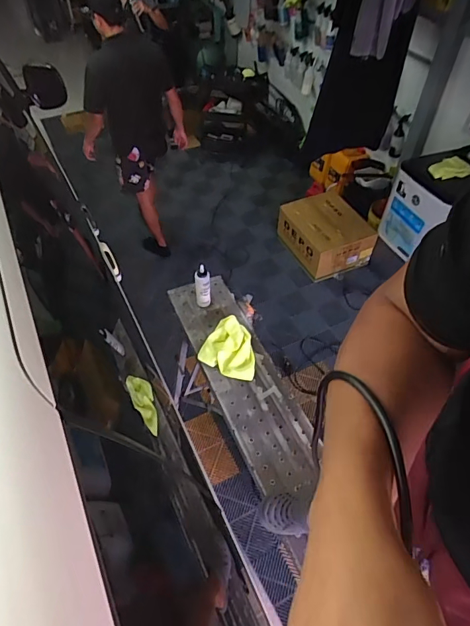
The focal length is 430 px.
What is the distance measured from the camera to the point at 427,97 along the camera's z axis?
2217 millimetres

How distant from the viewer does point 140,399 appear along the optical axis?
130.1 centimetres

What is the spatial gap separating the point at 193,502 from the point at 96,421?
1.138ft

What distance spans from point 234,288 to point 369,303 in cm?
244.1

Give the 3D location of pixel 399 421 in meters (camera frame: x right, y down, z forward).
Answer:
(0.113, 0.075, 0.295)

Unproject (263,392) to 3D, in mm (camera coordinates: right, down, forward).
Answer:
(99, 272, 1473)

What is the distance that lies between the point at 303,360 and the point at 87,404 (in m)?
1.595

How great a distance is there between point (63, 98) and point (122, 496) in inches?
81.51

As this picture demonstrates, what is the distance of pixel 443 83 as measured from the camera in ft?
7.101

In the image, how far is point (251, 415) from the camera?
1.422m

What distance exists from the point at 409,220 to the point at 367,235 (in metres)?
0.377

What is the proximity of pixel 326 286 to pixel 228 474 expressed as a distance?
1.331 meters

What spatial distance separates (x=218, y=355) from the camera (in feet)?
4.999

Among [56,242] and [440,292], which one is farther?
[56,242]

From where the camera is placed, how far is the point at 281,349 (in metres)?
2.547

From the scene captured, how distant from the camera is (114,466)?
111.5cm

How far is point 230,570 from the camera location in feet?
3.270

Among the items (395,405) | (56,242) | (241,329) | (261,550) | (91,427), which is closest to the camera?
(395,405)

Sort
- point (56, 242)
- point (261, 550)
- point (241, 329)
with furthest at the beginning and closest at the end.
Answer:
point (261, 550) > point (56, 242) > point (241, 329)

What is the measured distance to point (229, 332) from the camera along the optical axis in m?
1.537

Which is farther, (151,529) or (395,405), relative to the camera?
(151,529)

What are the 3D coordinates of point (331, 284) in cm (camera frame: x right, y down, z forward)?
(62.7, -18.3, 278.9)
